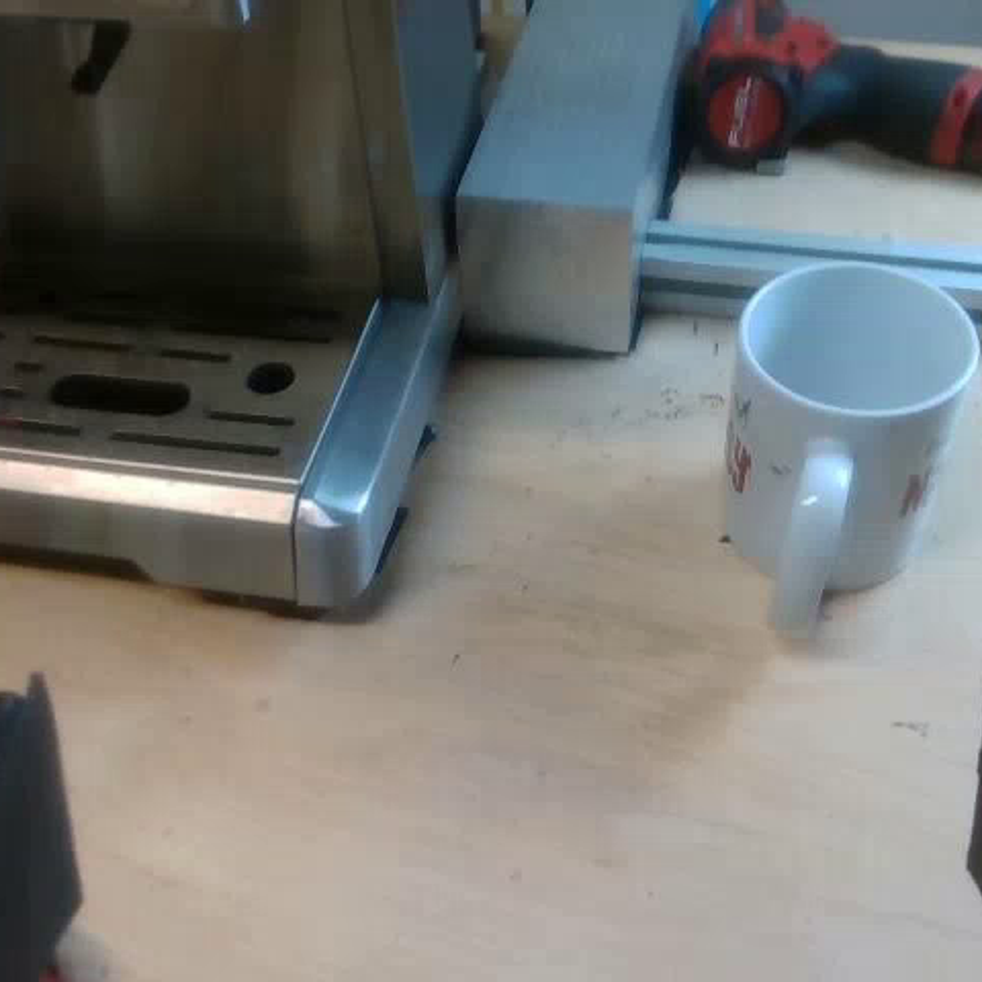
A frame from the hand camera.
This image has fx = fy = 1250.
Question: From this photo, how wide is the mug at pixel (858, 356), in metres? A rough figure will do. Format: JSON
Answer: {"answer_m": 0.08}

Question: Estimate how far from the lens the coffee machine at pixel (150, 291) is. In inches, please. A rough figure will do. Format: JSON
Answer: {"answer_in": 21}

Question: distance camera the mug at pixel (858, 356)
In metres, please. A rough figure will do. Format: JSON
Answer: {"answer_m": 0.49}

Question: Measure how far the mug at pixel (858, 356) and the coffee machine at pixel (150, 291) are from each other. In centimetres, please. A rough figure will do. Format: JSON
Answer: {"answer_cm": 29}

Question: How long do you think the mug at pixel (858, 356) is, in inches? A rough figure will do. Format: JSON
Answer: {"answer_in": 5}

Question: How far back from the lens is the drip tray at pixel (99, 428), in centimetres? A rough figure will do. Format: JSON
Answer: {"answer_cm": 48}

